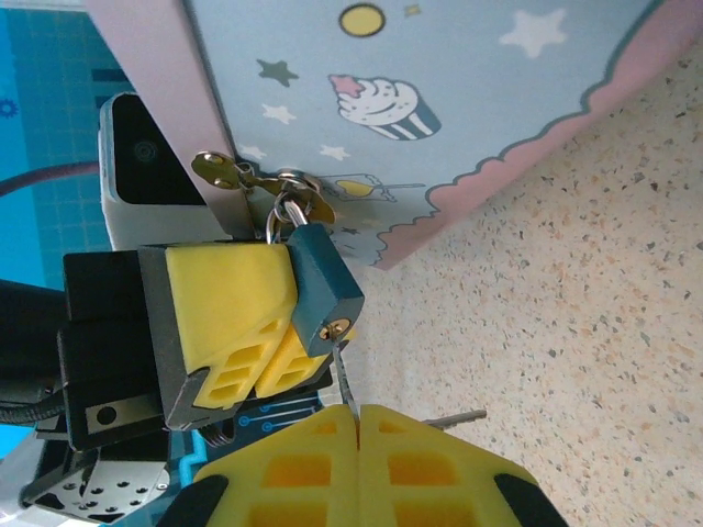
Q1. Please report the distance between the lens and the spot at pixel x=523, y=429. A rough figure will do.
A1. Looks like 7 inches.

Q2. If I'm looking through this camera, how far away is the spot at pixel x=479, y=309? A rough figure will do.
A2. Depth: 8 inches.

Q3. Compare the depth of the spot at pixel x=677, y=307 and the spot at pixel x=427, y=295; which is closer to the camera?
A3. That's the spot at pixel x=677, y=307.

